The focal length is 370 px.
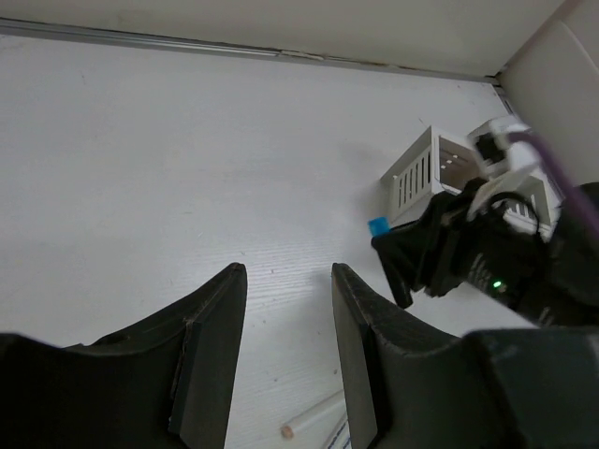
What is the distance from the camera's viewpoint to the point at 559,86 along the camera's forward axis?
751 mm

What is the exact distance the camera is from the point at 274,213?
478mm

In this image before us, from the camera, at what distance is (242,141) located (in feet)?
1.687

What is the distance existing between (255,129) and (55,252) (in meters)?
0.297

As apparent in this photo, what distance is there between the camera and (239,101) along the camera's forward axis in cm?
54.6

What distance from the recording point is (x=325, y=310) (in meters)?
0.443

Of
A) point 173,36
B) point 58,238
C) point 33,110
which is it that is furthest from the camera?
point 173,36

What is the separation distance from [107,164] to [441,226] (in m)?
0.379

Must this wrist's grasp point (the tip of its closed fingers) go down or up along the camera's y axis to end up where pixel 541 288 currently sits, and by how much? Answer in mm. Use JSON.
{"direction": "down", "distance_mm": 25}

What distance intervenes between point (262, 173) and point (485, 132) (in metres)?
0.298

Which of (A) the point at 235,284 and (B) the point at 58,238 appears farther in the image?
(B) the point at 58,238

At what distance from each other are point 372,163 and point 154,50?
1.213 feet

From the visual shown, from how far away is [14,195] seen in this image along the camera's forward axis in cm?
38.4

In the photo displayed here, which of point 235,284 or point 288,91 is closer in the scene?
point 235,284

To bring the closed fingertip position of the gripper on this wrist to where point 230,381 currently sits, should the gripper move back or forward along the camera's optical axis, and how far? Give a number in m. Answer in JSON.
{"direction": "back", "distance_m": 0.033}

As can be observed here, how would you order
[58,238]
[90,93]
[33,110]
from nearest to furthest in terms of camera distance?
1. [58,238]
2. [33,110]
3. [90,93]

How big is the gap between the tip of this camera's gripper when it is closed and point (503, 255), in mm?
205

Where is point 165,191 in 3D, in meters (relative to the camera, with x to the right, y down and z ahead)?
(-0.166, -0.047, 0.442)

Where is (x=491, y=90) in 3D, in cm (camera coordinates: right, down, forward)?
(41.9, -30.9, 80.2)

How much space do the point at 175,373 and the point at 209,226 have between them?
15.15 inches

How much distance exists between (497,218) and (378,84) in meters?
0.463

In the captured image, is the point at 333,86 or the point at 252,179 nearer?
the point at 252,179

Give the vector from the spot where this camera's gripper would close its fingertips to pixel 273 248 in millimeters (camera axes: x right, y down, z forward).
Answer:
(-29, 7, 308)

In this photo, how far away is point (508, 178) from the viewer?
0.873 feet

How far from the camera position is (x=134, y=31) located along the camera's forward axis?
1.791 ft

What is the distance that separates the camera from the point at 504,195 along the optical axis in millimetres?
283

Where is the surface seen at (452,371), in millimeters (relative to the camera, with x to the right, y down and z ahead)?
(16, 15, 39)
